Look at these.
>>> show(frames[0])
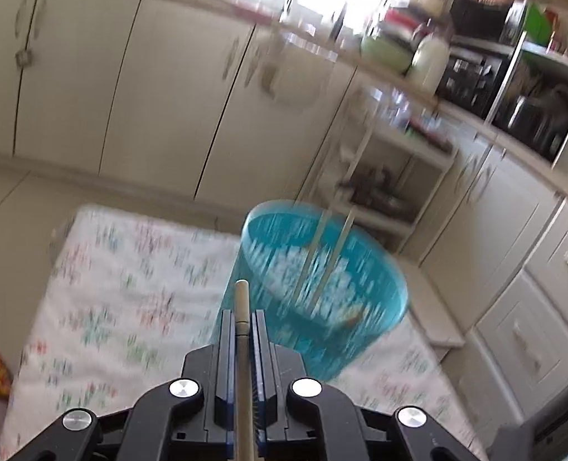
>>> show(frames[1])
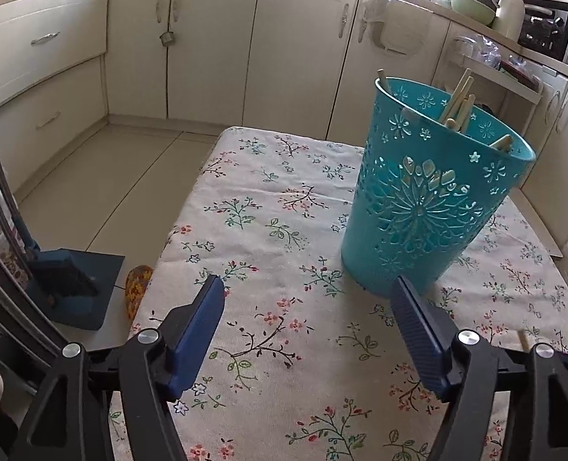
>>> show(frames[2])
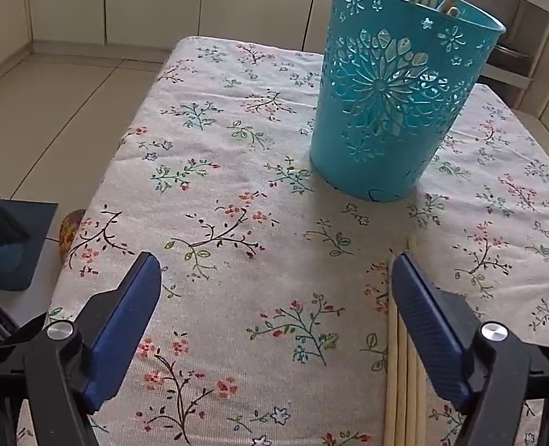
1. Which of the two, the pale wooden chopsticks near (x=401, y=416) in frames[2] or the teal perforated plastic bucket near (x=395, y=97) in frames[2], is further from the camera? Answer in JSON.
{"estimate": "teal perforated plastic bucket"}
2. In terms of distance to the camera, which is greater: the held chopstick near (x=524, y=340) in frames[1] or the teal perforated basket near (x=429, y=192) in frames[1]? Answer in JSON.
{"estimate": "held chopstick"}
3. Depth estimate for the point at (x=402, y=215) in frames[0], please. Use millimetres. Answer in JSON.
{"estimate_mm": 1104}
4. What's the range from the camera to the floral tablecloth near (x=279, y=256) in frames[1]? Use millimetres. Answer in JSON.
{"estimate_mm": 251}
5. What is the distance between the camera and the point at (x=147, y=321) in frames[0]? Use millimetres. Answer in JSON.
{"estimate_mm": 310}
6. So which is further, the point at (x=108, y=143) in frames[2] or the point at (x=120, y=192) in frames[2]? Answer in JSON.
{"estimate": "point at (x=108, y=143) in frames[2]"}
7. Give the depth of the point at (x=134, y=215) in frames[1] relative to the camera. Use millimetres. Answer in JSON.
{"estimate_mm": 846}
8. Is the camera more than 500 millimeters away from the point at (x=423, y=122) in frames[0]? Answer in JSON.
{"estimate": true}
